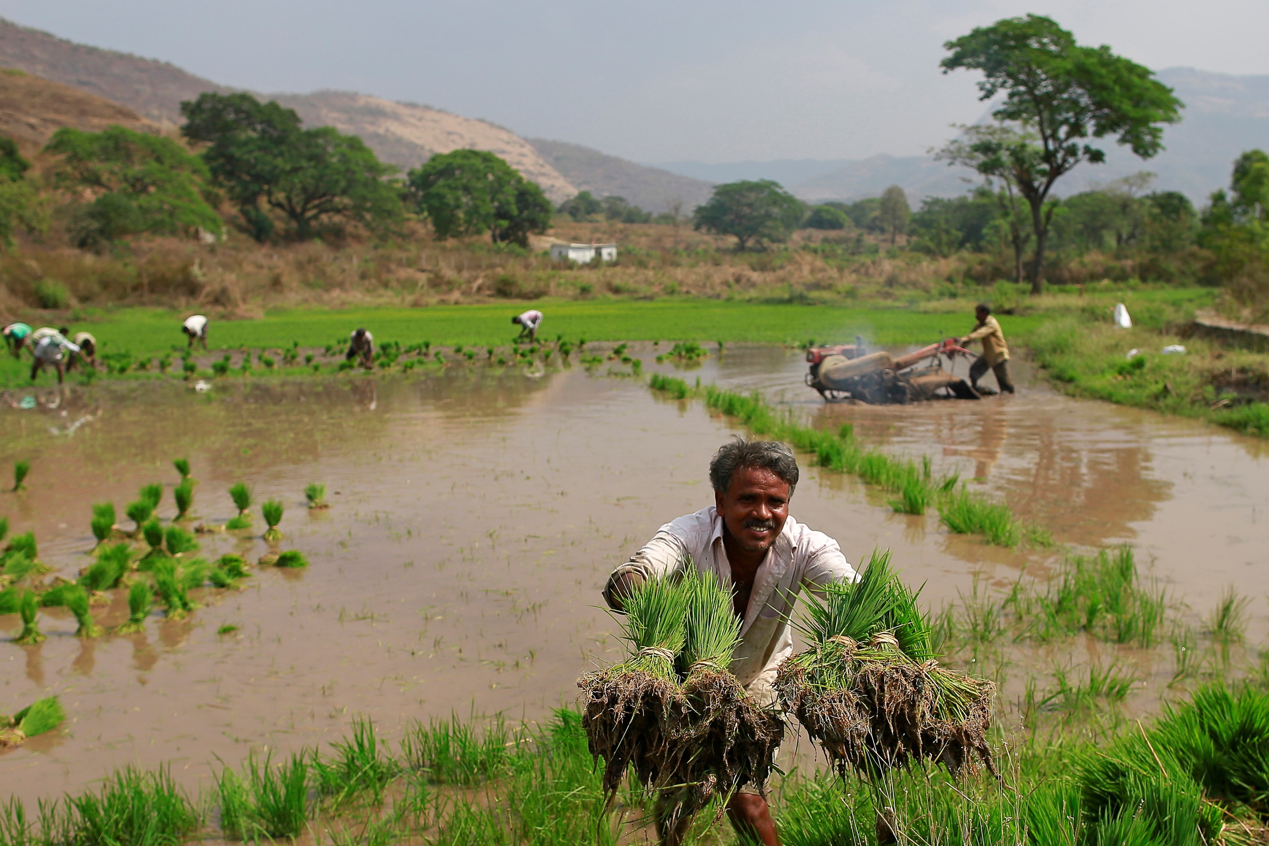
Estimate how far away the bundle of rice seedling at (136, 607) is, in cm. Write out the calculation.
Opposite edges: (143, 581), (126, 633)
Physical size ~ 33.6 cm
Size in the image = sqrt((143 - 126)**2 + (633 - 581)**2) = 55 px
Focal length ~ 960 px
Depth = focal length * physical size / size in the image = 960 * 33.6 / 55 = 586.5 cm
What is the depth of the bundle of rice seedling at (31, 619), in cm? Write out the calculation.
Opposite edges: (29, 588), (26, 642)
Physical size ~ 32.5 cm
Size in the image = sqrt((29 - 26)**2 + (642 - 588)**2) = 54 px
Depth = focal length * physical size / size in the image = 960 * 32.5 / 54 = 577.8 cm
